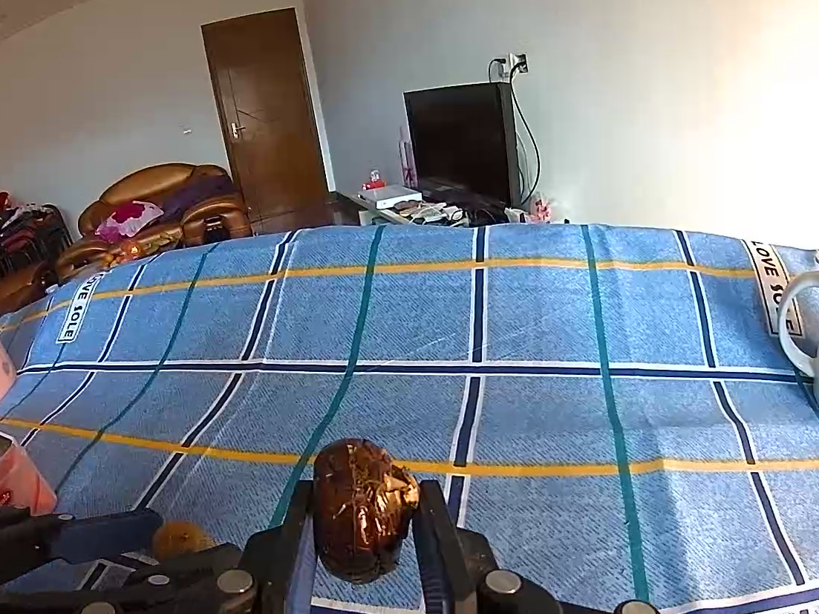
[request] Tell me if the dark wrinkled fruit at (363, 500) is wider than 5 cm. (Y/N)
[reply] N.
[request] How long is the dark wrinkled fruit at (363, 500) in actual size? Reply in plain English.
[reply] Tip to tip, the dark wrinkled fruit at (363, 500) measures about 3.6 cm.
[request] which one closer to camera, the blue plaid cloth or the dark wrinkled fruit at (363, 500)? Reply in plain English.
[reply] Between the blue plaid cloth and the dark wrinkled fruit at (363, 500), the one that comes first in depth is the dark wrinkled fruit.
